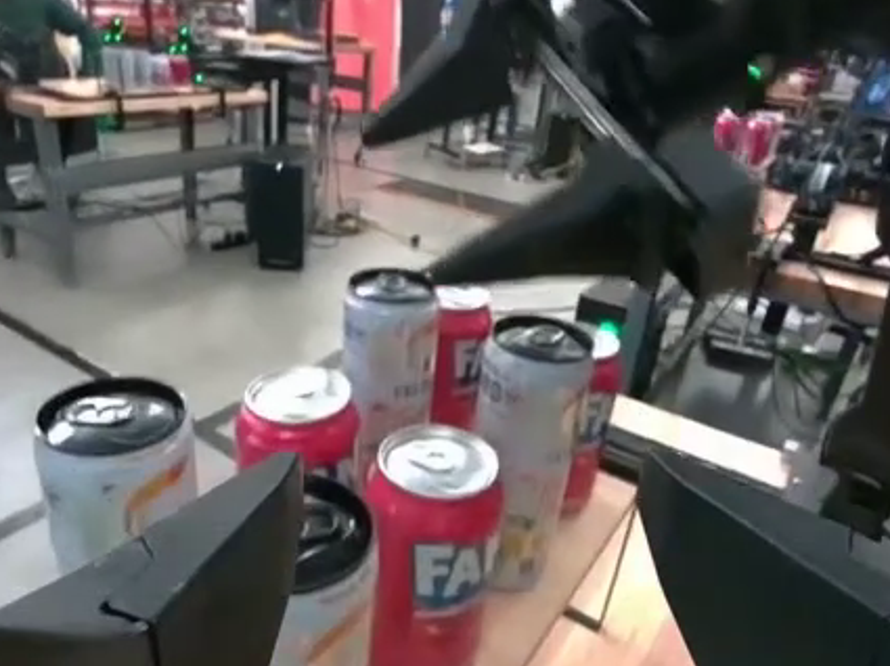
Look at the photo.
Question: If a tracker's offset is estimated x minus true x (rightward positive), and it put the estimate on the red can seen at (434, 489) when the truth was the white can seen at (116, 468), is the offset negative or positive?
Answer: positive

Question: If a robot correctly reported which side of the black lid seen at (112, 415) the red can seen at (434, 489) is on, what did it report, right or left?
Answer: right

Question: From the camera's perspective, should a hand pushing the black lid sideways away from the gripper start on its left or right side?
Answer: right

